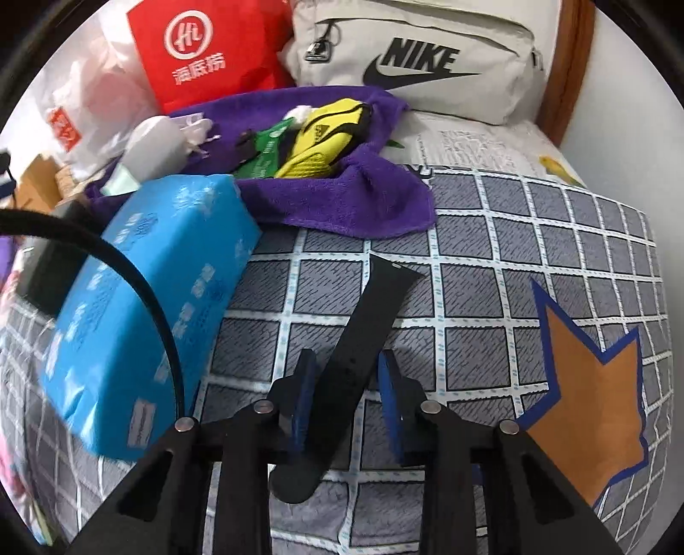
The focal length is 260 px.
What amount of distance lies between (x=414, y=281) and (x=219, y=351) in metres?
0.115

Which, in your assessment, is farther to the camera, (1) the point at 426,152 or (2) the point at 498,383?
(1) the point at 426,152

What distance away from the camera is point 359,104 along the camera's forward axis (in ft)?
0.560

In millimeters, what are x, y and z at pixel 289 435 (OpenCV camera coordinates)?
(-18, 44, 70)

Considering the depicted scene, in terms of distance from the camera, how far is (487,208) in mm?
161

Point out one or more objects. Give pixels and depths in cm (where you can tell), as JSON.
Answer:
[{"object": "checked grey bedspread", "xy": [513, 256], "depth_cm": 14.7}, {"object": "grey Nike bag", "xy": [410, 55]}, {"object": "black watch strap", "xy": [368, 324], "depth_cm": 12.9}, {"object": "blue tissue pack", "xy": [121, 341]}]

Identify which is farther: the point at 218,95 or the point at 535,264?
the point at 218,95

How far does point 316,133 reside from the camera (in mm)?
174

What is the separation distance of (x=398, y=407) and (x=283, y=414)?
3.8cm

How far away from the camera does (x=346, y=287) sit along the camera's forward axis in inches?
5.66

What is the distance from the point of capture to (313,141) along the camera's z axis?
0.172 meters

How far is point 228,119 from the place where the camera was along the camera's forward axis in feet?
0.867

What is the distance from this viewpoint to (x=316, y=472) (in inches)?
3.72

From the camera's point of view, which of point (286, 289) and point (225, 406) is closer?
point (225, 406)

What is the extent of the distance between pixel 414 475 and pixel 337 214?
138mm

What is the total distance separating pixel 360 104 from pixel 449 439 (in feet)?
0.718

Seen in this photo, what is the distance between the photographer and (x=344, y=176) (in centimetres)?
13.7

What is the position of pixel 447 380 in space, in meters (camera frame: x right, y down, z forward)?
(0.049, 0.044, 0.117)
